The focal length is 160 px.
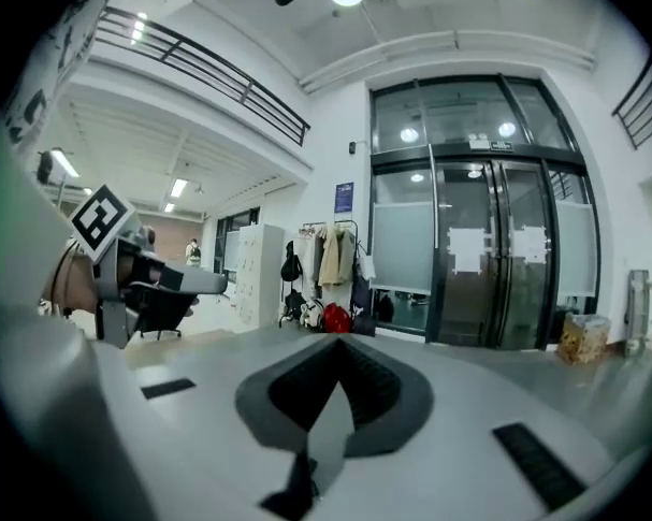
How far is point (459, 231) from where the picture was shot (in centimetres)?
170.4

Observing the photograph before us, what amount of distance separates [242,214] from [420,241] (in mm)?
4849

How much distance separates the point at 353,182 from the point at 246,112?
5.791 feet

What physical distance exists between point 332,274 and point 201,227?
6557 mm

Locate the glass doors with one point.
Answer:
(493, 261)

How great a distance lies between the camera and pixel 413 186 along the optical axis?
2.066 m

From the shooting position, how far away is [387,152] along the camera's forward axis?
216.9 cm

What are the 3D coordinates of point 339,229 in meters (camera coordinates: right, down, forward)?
(0.176, -0.395, 2.011)

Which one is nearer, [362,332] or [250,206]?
[362,332]

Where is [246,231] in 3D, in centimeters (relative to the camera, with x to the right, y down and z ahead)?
(-152.8, -54.2, 292.5)

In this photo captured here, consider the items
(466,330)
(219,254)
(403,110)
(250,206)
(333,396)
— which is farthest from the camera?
(219,254)

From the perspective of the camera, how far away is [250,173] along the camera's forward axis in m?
2.848

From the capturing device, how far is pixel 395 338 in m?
2.034

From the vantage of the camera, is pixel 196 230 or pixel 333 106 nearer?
pixel 333 106

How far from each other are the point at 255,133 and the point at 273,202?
5.176 feet

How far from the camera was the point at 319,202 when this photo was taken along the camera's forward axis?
254.3cm

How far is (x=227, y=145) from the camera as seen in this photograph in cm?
160.2

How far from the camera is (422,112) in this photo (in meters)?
1.872
